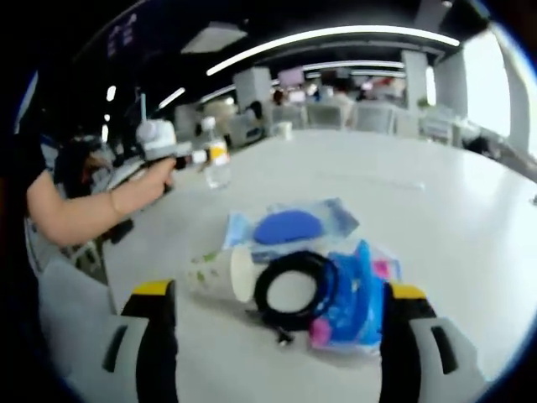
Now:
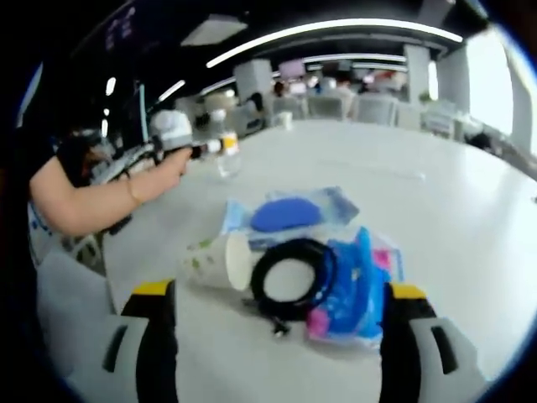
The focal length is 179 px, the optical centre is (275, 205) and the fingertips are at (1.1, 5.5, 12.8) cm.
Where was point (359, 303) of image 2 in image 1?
[359, 313]
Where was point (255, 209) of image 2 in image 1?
[257, 221]
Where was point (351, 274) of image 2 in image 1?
[351, 285]
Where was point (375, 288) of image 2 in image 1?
[375, 298]
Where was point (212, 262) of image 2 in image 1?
[216, 276]
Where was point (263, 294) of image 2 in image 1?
[266, 305]
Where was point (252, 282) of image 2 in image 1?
[255, 294]
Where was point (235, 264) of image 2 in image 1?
[239, 277]
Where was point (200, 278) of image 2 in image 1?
[205, 290]
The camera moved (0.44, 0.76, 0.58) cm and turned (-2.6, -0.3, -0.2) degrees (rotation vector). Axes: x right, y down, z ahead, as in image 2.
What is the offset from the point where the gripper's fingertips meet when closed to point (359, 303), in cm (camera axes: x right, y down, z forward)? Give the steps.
Match in image 1: (359, 313)
Lens distortion: too large to triangulate
Depth by eye ≈ 13.7 cm
Right of the camera ≈ 7.9 cm
Down from the camera ≈ 9.3 cm
From the fingertips = (right, down, depth) - fingertips = (7.9, 9.3, 13.7) - (1.1, 5.5, 12.8) = (6.8, 3.8, 0.9) cm
Between the fingers? no
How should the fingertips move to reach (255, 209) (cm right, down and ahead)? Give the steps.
Match in image 1: (257, 221)
Lens distortion: small
Corrected for the turn = (257, 221) rotated by (2.6, 0.3, 0.2) degrees = (258, 213)
Disparity in y = 213 - 209 = 4 px, too small to triangulate
Depth by eye ≈ 32.0 cm
Right of the camera = (x - centre x) · depth / focal length = (255 - 275) · 32.0 / 179 = -3.6 cm
Down from the camera = (y - centre y) · depth / focal length = (209 - 205) · 32.0 / 179 = 0.7 cm
From the fingertips = (right, down, depth) - fingertips = (-3.6, 0.7, 32.0) - (1.1, 5.5, 12.8) = (-4.7, -4.8, 19.2) cm
Between the fingers? no
